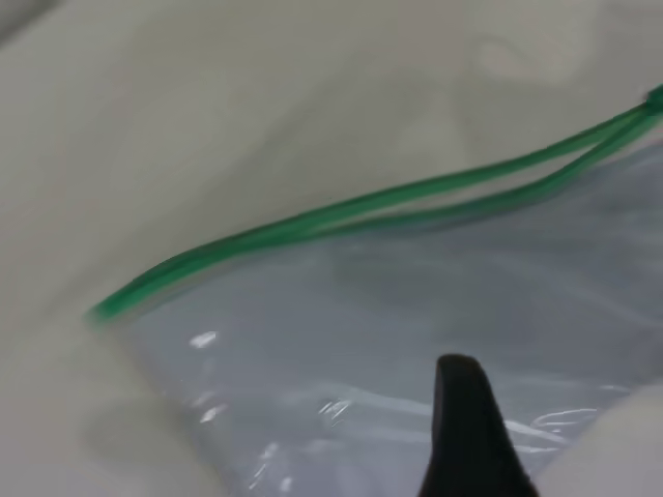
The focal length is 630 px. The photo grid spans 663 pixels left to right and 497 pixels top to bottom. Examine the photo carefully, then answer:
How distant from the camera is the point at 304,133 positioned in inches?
16.15

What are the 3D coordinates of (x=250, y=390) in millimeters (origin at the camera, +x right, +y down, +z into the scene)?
(-51, 78, 365)

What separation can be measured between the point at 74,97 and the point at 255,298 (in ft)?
0.53

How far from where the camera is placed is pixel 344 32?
1.419 ft

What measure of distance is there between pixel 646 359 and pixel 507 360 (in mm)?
91

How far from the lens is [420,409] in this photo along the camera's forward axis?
376 millimetres

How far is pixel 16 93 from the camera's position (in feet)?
1.24

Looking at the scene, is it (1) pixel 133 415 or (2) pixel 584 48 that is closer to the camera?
(1) pixel 133 415

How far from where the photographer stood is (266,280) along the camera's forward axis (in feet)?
1.25

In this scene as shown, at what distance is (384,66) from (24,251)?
25.5 cm

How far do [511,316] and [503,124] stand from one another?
13.5 centimetres

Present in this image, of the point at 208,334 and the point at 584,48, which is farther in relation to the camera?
the point at 584,48

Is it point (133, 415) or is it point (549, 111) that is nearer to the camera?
point (133, 415)

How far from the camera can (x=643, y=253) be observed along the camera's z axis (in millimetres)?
416

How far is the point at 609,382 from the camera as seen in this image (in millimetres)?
396

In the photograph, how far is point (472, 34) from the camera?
17.90 inches

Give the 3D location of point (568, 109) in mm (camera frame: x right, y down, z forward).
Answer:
(161, -103, 447)

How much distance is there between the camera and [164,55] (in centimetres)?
40.0

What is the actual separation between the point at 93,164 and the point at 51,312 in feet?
0.29

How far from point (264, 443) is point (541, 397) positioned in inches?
6.62

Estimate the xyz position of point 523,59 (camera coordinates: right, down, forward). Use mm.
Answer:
(132, -140, 455)
